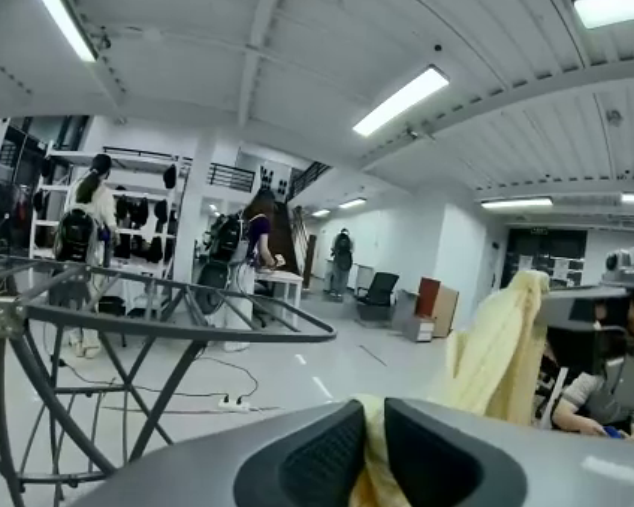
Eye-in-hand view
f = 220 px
(1) Answer this for the image: point (431, 111) closer to the camera than point (419, 153)?
Solution: Yes.
(2) Depth of point (293, 87) from the viewer?
Solution: Approx. 2.44 metres.
(3) Looking at this photo, what's the depth of point (280, 108)?
Solution: Approx. 2.91 metres.
(4) Compared to point (365, 383), how much farther from the lens is point (453, 127)?
Solution: Approx. 0.30 metres.
(5) how far is point (278, 275) from point (293, 87) in real life
Solution: Approx. 2.19 metres.
(6) How far is point (278, 275) from where the picture was taken?
Solution: Approx. 2.66 metres.
(7) distance from point (280, 108) to point (453, 127)?
Solution: Approx. 2.19 metres.
